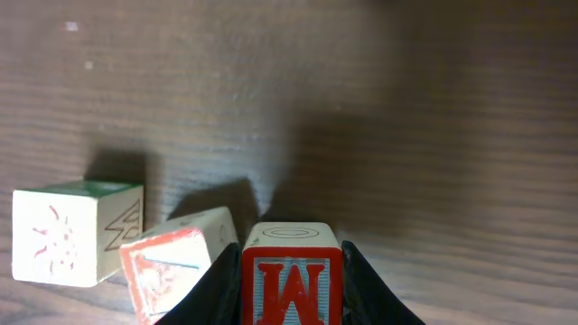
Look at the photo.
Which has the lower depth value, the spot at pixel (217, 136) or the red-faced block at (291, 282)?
The red-faced block at (291, 282).
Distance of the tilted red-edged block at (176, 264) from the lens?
Around 9.5 centimeters.
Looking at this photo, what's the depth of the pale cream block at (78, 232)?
Around 9.7 centimeters.
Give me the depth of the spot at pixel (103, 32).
Around 12.3 centimeters.
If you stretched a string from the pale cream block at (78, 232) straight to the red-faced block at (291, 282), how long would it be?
Around 7.4 centimeters.
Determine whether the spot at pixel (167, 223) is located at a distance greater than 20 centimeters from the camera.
No.
